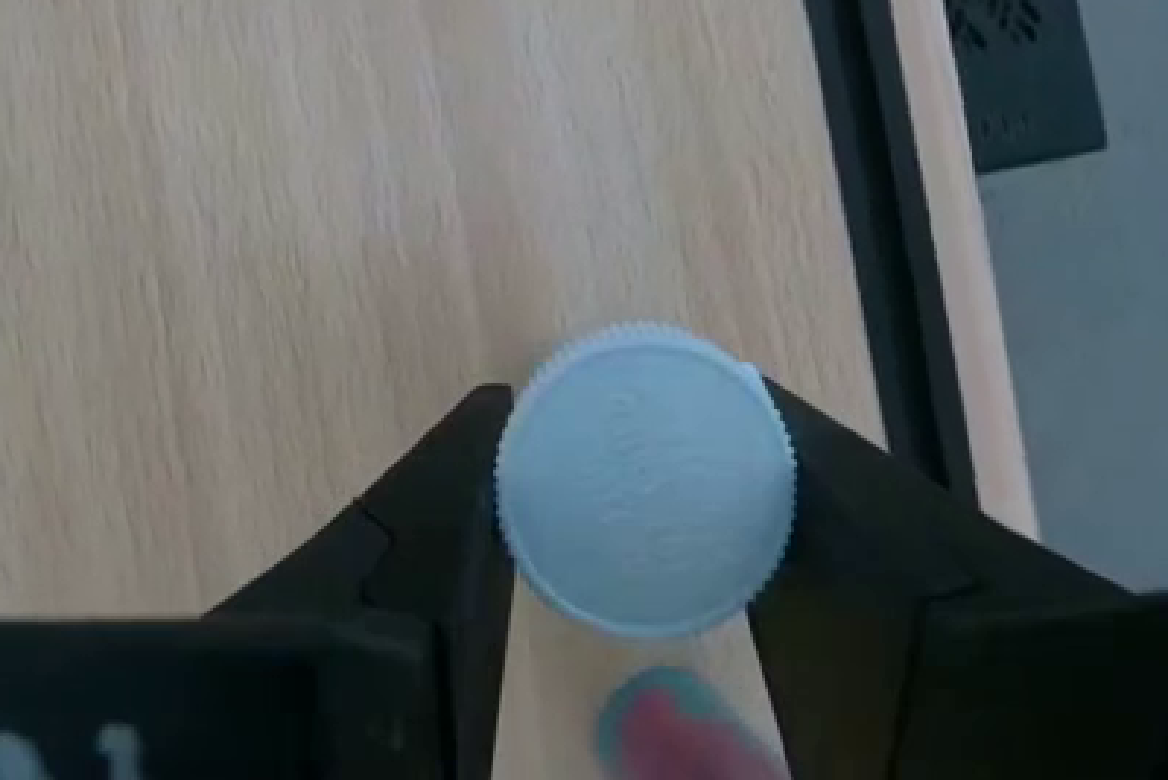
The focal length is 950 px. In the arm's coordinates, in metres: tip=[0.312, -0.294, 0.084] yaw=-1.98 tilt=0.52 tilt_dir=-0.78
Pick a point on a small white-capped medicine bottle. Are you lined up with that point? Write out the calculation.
Small white-capped medicine bottle: pixel (649, 480)
Going straight down, the gripper lands at: (607, 422)
Error right in the picture ≈ -0.005 m, after correcting for the viewing angle (in raw pixels, the point is right of the landing spot)
Error up in the picture ≈ -0.004 m
Picture right, in the arm's axes = (cos(yaw), sin(yaw)) = (cos(-1.98), sin(-1.98)) = (-0.398, -0.917)
Picture up, in the arm's axes = (-sin(yaw), cos(yaw)) = (0.917, -0.398)
Move = error right × picture right + error up × picture up = -0.005 × (-0.398, -0.917) + (-0.004) × (0.917, -0.398) = (-0.002, 0.006) m
Goal = tip + move = (0.312, -0.294) + (-0.002, 0.006) = (0.310, -0.288) m
Distance to move = √((-0.002)² + 0.006²) = 0.006 m
Lined up (within 0.02 m)? 0.006 < 0.02, so yes
